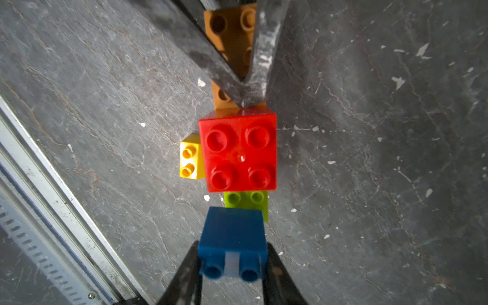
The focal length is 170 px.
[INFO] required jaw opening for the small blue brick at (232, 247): 3 cm
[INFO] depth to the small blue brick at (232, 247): 8 cm
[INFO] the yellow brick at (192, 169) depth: 15 cm
